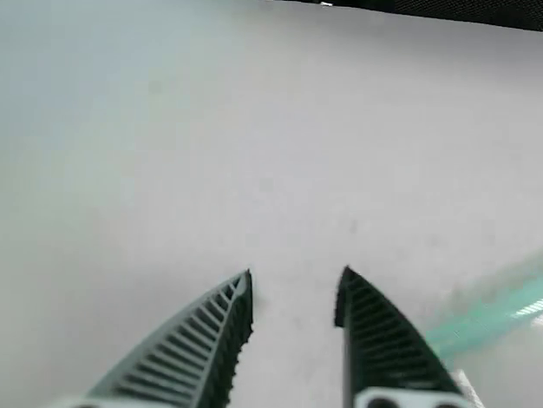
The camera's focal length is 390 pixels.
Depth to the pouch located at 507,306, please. 19.6 cm
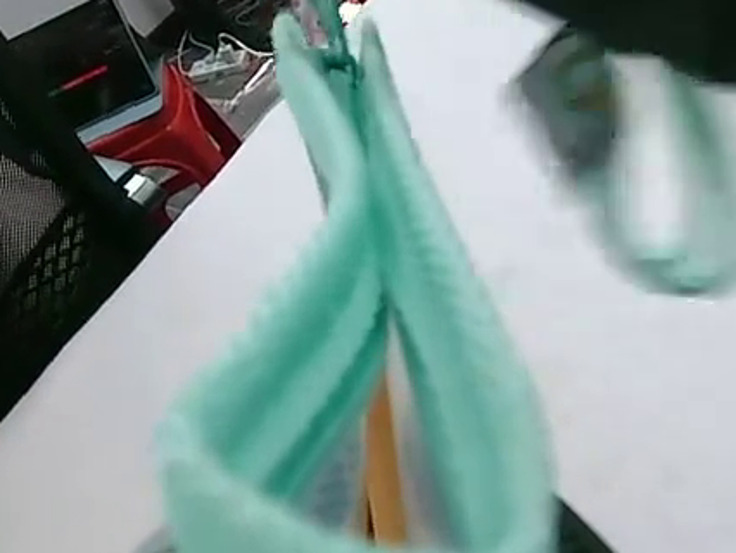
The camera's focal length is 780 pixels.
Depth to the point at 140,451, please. 38.1 cm
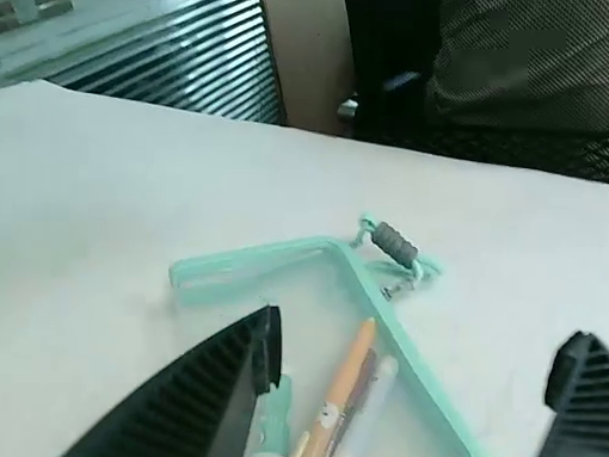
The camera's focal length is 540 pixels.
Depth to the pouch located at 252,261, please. 40.1 cm
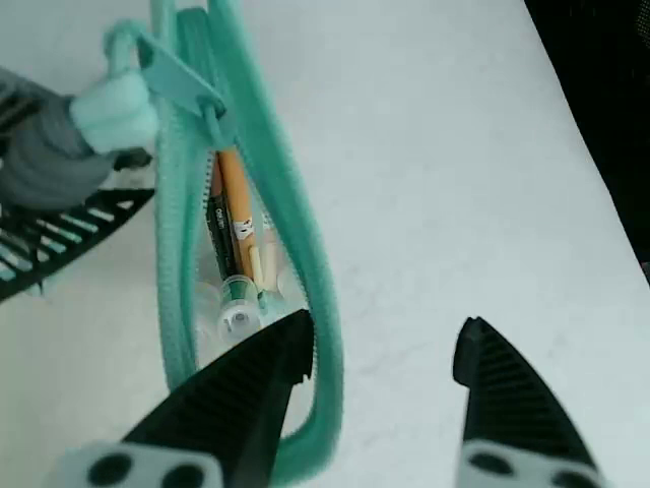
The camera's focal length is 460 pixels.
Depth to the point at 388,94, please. 34.6 cm
